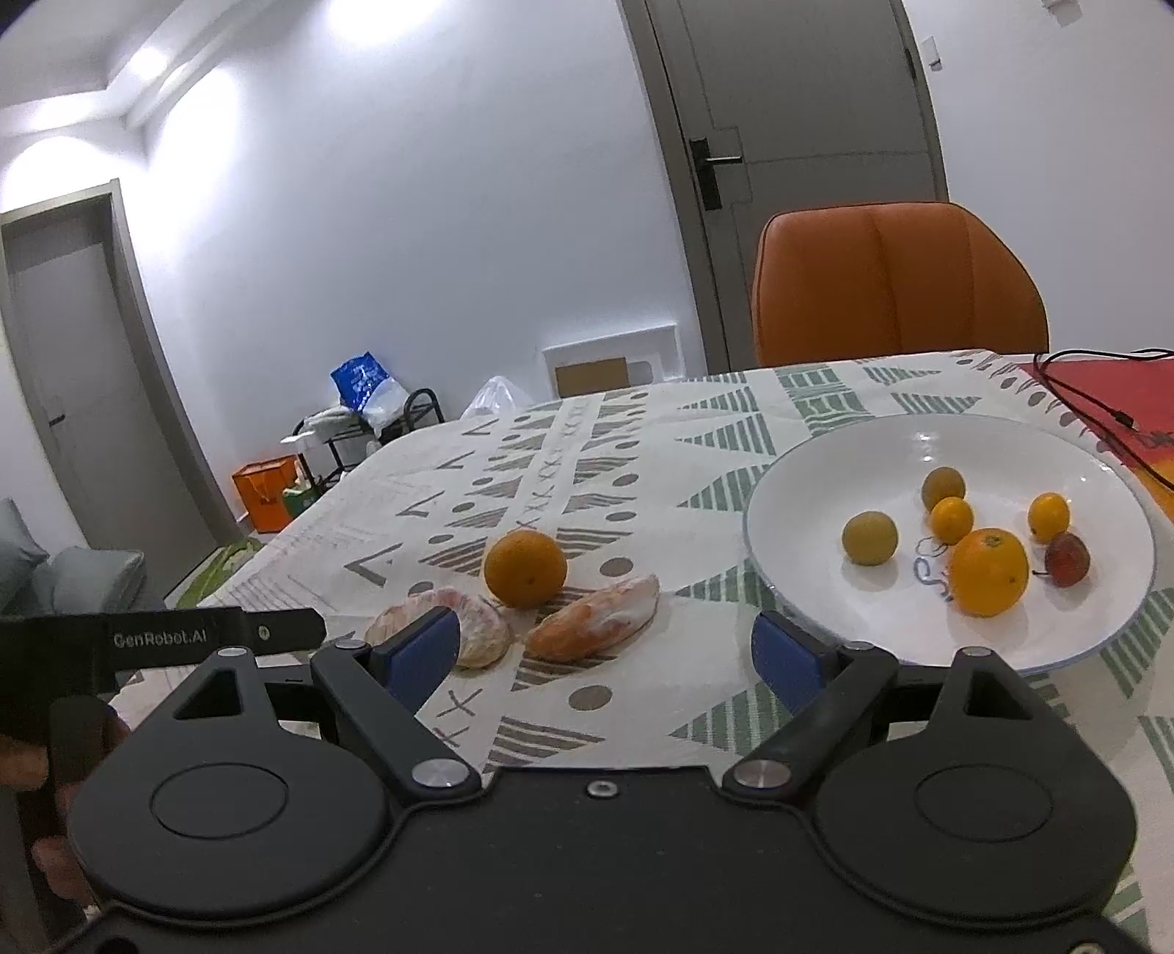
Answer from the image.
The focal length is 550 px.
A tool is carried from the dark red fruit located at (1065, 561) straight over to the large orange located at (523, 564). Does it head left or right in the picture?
Left

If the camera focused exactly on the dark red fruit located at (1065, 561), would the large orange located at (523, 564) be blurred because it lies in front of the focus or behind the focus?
Behind the focus

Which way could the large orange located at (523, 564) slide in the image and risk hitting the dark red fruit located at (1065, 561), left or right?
Right

